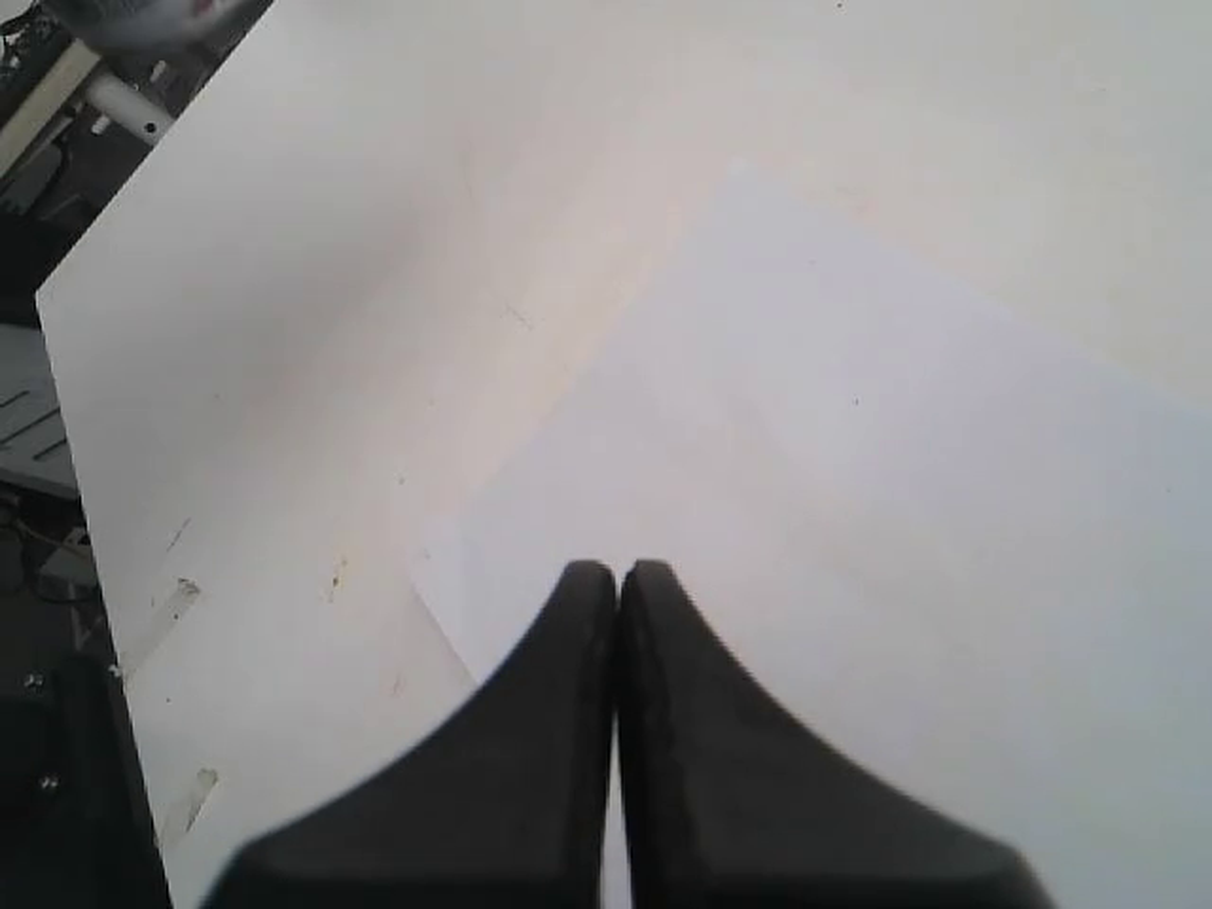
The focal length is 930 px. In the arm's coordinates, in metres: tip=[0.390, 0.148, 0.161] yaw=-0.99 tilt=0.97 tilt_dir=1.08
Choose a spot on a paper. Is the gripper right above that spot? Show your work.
Paper: at (936, 519)
Spot straight below the gripper: (987, 793)
Gap right in the image ≈ -0.002 m
Gap up in the image ≈ 0.083 m
Image right, in the arm's axes = (cos(yaw), sin(yaw)) = (cos(-0.99), sin(-0.99)) = (0.549, -0.836)
Image up, in the arm's axes = (-sin(yaw), cos(yaw)) = (0.836, 0.549)
Move = gap right * image right + gap up * image up = -0.002 * (0.549, -0.836) + 0.083 * (0.836, 0.549) = (0.068, 0.047) m
Goal = tip + move = (0.390, 0.148) + (0.068, 0.047) = (0.458, 0.195) m
Length of the move = sqrt(0.068^2 + 0.047^2) = 0.083 m
Lined up (within 0.02 m)? 0.083 >= 0.02, so no
